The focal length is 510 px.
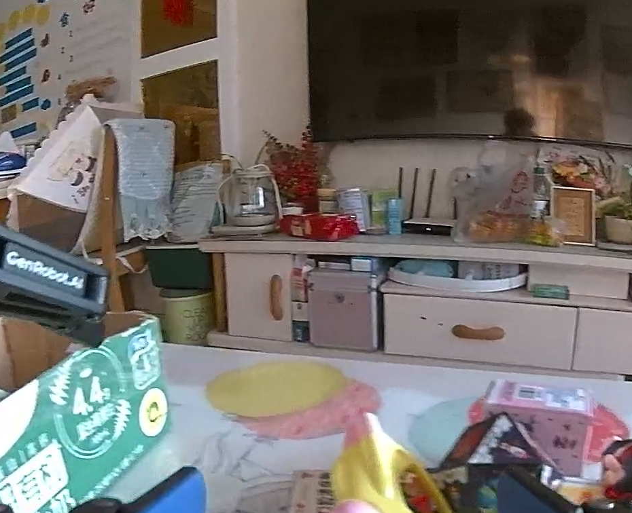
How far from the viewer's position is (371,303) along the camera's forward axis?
1.287 metres

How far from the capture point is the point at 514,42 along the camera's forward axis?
1.271 metres

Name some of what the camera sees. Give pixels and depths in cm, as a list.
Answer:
- pink box (543,416): 25.0 cm
- black pyramid puzzle (493,443): 21.8 cm
- TV cabinet (493,314): 117.8 cm
- small blue box (308,507): 24.5 cm

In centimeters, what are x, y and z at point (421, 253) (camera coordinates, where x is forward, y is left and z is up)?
(125.1, -26.3, 1.1)

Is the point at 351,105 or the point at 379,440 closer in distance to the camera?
the point at 379,440

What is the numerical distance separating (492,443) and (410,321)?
1.057m

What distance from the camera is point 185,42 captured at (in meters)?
1.708

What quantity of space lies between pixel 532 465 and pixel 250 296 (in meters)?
1.286

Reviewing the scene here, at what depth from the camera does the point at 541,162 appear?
132.5cm

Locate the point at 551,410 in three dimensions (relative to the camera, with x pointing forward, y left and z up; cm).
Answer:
(24.8, -13.0, -8.2)

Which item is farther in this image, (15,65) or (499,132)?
(15,65)

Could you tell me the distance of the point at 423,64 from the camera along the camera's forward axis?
1381 millimetres

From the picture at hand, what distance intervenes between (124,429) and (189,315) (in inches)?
50.13

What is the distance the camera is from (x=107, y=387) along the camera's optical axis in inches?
11.89

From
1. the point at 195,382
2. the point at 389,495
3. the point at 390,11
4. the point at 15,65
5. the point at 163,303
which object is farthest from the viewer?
the point at 15,65

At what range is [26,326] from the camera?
402 millimetres

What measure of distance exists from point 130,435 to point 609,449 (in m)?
0.318

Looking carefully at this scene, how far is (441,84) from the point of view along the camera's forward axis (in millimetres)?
1374
